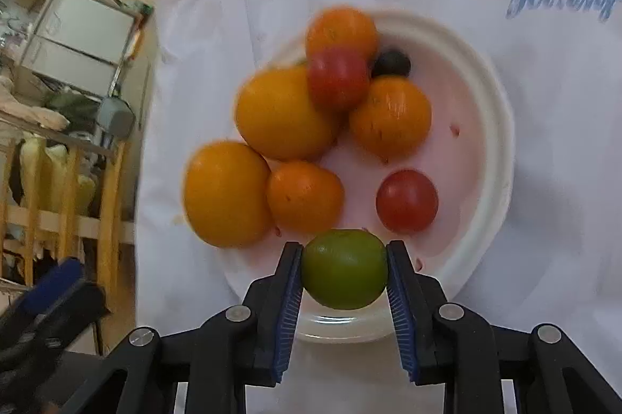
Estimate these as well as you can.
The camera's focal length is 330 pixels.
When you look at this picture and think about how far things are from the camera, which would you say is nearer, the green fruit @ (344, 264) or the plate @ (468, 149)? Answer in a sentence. The nearer to the camera, of the green fruit @ (344, 264) and the plate @ (468, 149), is the green fruit.
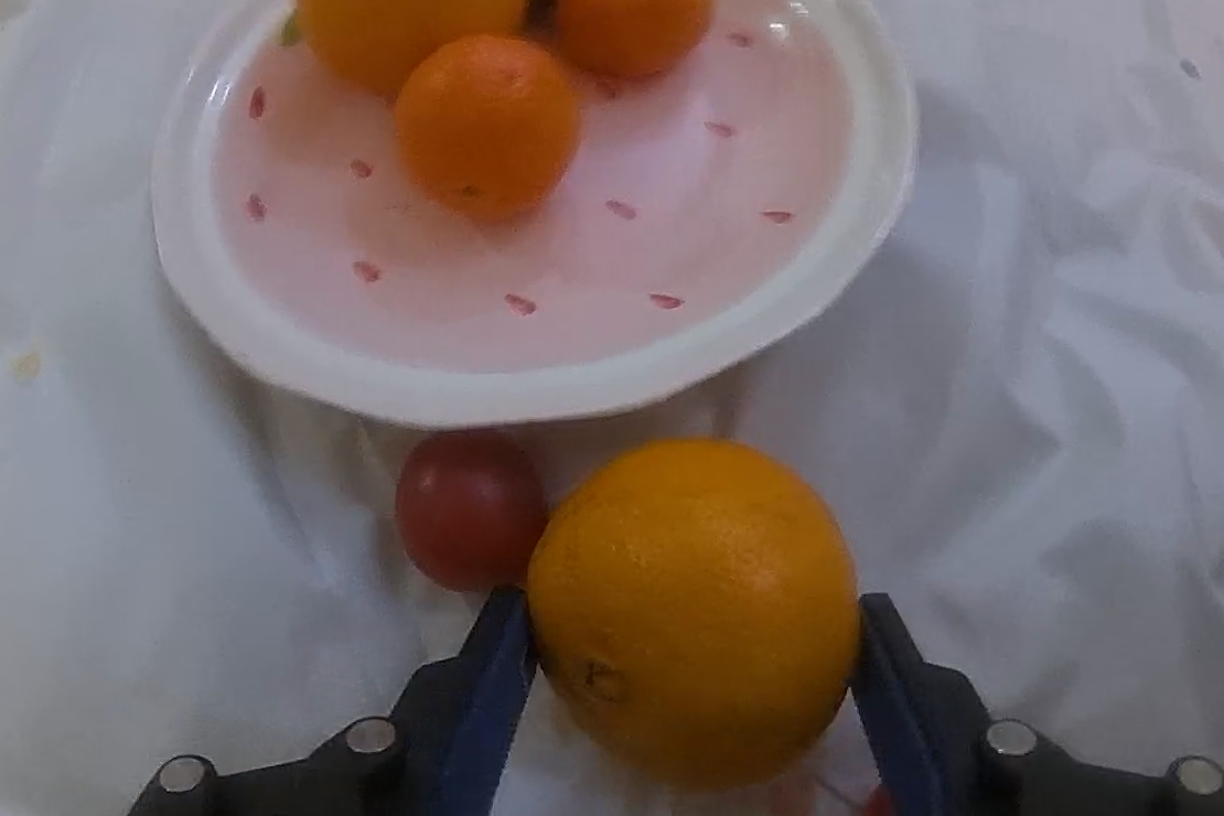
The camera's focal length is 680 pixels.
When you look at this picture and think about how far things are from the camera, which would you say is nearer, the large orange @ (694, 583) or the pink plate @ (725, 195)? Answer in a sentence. The nearer to the camera, of the large orange @ (694, 583) and the pink plate @ (725, 195), is the large orange.
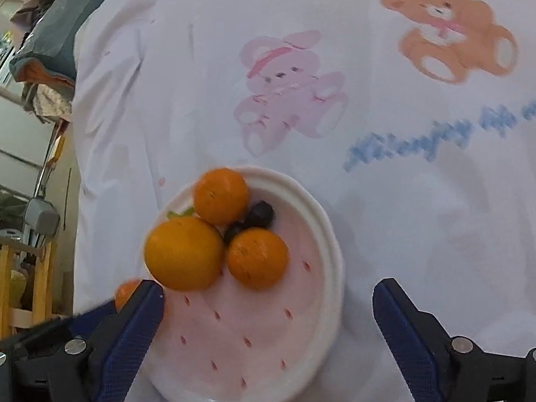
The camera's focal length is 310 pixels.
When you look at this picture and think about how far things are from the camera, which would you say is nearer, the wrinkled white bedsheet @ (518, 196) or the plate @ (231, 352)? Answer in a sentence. The nearer to the camera, of the wrinkled white bedsheet @ (518, 196) and the plate @ (231, 352), is the wrinkled white bedsheet.
